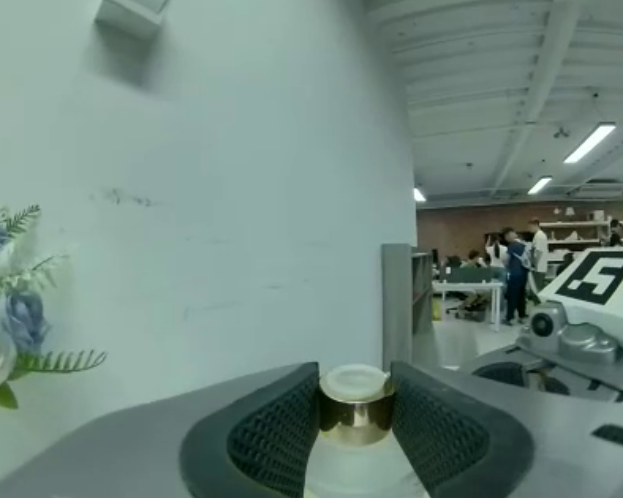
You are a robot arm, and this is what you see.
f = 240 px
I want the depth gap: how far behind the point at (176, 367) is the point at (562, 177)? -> ~291.9 centimeters.
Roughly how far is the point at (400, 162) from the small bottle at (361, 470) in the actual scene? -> ~167.4 centimeters.
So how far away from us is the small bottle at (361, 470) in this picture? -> ~29.5 centimeters.
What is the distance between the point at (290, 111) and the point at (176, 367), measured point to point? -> ~57.3 centimeters.
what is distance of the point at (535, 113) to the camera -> ~168.4 centimeters.
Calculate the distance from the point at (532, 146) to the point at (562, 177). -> ~178.3 centimeters.
